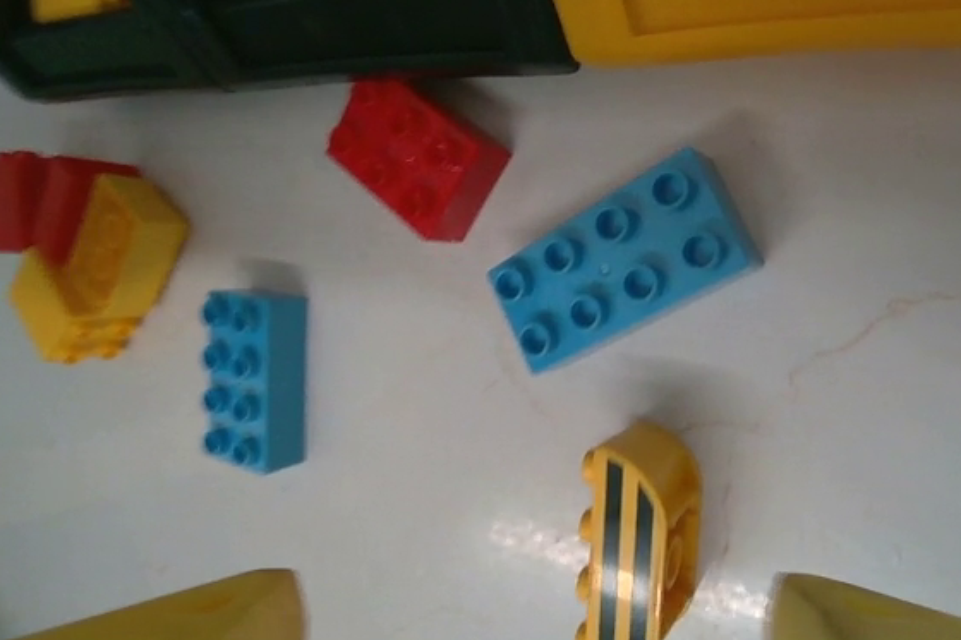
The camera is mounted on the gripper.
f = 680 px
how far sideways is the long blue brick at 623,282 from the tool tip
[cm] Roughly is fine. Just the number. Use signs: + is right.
2
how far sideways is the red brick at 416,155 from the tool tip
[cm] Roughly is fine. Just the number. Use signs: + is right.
-4
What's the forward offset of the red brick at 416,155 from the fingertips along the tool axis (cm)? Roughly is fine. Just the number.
13
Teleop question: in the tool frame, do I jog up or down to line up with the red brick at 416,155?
up
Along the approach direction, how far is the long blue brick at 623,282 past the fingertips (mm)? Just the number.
84
